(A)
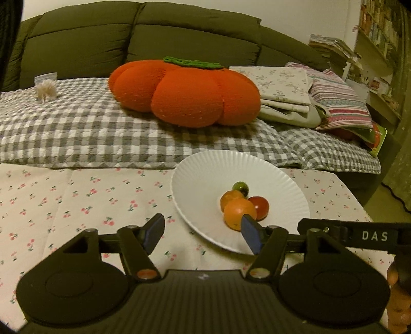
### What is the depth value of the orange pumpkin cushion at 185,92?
303 millimeters

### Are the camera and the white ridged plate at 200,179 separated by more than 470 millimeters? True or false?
false

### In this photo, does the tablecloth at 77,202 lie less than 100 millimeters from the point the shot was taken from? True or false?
false

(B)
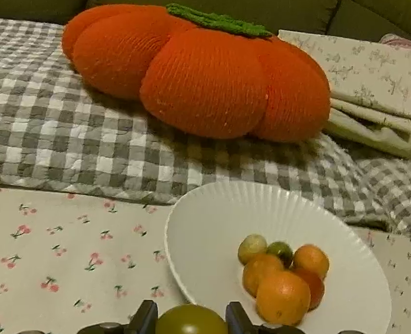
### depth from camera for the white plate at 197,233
306 millimeters

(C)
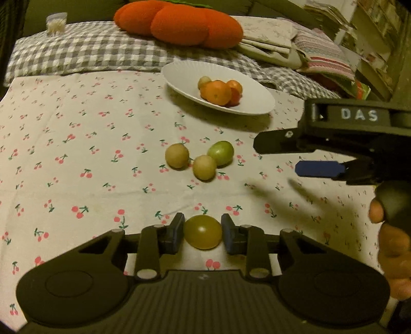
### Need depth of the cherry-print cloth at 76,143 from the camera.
195 millimeters

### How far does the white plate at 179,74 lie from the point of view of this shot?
328 millimeters

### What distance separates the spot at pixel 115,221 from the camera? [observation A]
228 millimeters

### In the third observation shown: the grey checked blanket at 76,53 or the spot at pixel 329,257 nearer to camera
the spot at pixel 329,257

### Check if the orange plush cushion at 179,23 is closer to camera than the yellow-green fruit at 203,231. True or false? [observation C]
false

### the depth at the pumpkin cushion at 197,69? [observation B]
346 millimeters

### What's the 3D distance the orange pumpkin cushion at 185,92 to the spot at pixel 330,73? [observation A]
813 millimeters

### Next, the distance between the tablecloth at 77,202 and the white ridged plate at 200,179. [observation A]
196 millimeters

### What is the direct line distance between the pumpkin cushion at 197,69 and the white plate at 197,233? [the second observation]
159 millimeters

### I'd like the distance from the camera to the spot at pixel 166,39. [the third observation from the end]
662 millimeters

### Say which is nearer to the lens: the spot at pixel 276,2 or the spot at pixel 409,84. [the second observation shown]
the spot at pixel 409,84

